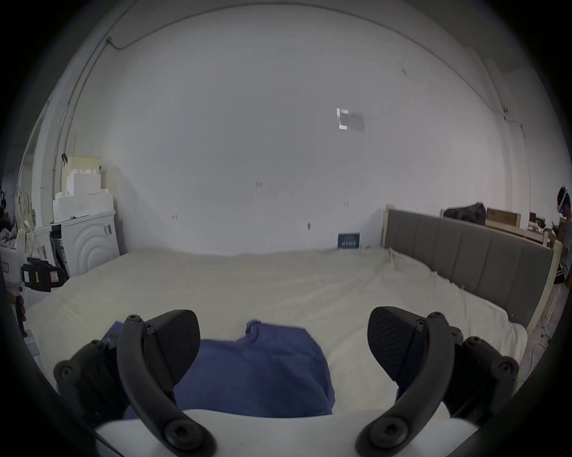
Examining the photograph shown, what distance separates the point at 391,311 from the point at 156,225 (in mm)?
1466

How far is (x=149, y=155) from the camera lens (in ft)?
3.152

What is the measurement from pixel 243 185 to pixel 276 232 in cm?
39.0

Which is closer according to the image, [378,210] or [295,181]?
[295,181]

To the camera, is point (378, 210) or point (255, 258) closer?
point (255, 258)

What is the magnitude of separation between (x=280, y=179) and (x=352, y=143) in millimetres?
599

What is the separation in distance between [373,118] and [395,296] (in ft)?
4.190

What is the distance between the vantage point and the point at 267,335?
1.321 feet

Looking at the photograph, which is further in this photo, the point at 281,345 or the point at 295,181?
the point at 295,181

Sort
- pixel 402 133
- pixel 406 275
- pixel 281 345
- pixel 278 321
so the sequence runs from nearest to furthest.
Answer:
1. pixel 281 345
2. pixel 278 321
3. pixel 406 275
4. pixel 402 133

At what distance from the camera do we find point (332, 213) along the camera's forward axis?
1.169 metres

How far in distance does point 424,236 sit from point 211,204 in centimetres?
133.6

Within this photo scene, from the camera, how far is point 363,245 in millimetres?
1234

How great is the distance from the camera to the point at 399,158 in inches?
44.27

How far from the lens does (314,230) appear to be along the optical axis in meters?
1.179

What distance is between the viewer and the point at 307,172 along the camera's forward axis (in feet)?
3.609

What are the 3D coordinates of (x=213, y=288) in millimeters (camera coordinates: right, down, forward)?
(-306, 252, 648)

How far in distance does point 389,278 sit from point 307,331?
493mm

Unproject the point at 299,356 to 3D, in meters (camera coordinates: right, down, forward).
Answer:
(0.032, 0.305, 0.331)

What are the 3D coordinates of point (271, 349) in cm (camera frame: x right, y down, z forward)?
(-3.7, 30.3, 35.7)

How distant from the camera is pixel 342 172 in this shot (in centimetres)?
111.7

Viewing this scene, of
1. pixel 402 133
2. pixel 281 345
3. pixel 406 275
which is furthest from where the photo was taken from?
pixel 402 133

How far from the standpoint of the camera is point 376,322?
8.0 centimetres
